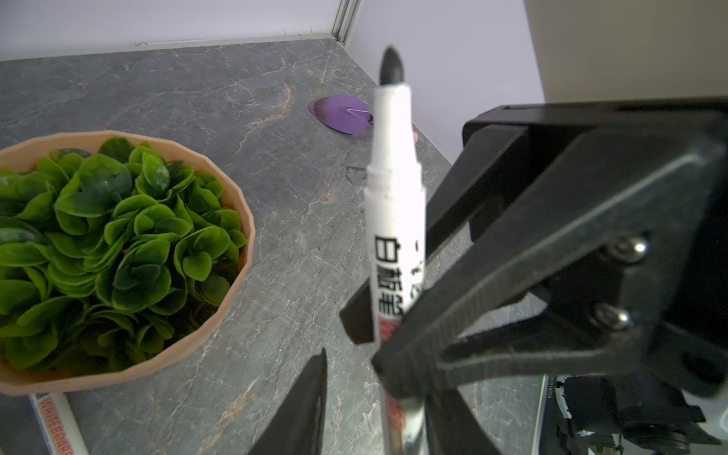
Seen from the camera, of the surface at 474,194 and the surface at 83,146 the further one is the surface at 83,146.
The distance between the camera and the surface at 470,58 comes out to 499 millimetres.
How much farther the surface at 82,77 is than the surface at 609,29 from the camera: 223 millimetres.
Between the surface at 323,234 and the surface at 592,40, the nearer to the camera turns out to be the surface at 592,40.
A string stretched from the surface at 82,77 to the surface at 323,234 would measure 319 millimetres.
